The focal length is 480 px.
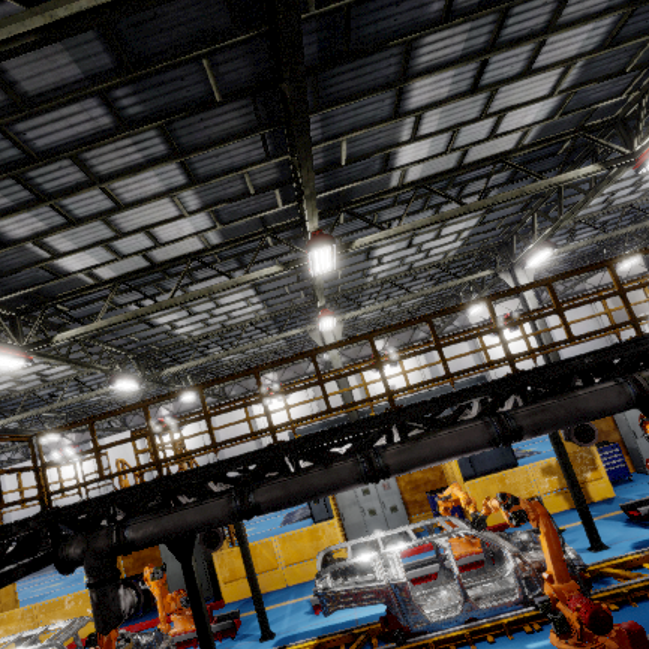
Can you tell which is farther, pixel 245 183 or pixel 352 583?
pixel 245 183

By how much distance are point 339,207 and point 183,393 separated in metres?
6.12

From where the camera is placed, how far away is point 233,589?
46.4ft

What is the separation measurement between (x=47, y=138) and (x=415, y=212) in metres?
9.56

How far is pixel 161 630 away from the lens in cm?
1022

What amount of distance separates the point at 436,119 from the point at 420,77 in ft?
5.29

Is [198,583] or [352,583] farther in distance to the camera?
[352,583]

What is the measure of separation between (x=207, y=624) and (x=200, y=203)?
757 cm

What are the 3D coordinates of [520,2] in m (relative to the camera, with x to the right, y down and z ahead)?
(2.71, -4.51, 7.27)

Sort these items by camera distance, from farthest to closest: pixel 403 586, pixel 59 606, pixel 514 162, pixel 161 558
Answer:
1. pixel 161 558
2. pixel 59 606
3. pixel 514 162
4. pixel 403 586

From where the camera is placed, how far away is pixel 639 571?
9464 mm

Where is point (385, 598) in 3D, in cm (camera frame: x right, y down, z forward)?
(103, 478, 825)

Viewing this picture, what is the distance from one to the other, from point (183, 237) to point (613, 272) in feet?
27.0

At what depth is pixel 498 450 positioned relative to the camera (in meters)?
23.2

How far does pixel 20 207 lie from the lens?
7.75 m

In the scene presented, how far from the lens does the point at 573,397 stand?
7330mm

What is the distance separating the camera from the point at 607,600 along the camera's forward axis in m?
8.52

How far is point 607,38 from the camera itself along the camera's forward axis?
29.4 feet

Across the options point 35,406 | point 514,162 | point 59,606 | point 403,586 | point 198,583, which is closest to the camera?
point 198,583

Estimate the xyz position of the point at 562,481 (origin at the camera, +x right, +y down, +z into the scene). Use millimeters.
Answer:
(6979, 4705, 14727)

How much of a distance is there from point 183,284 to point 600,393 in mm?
10238

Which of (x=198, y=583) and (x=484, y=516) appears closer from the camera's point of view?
(x=198, y=583)

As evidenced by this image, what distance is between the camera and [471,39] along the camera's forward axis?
7764 millimetres
